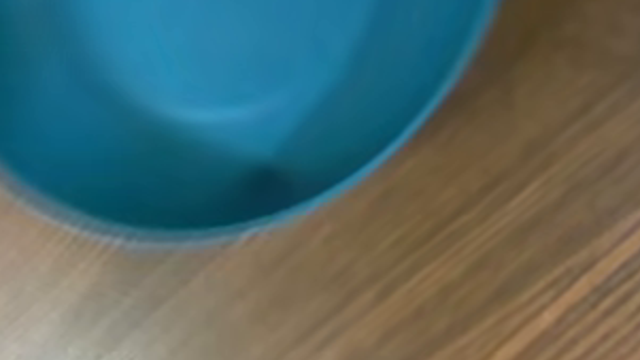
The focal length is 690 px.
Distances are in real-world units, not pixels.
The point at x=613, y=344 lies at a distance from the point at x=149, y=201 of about 15.9 cm.
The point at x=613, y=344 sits 22.7 cm from the camera.
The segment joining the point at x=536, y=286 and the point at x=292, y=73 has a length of 11.0 cm.
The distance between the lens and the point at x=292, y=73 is 24.7 cm.
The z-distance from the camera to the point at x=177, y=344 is 25.6 cm.
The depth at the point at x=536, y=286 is 23.2 cm.
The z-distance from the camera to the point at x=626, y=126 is 22.6 cm.
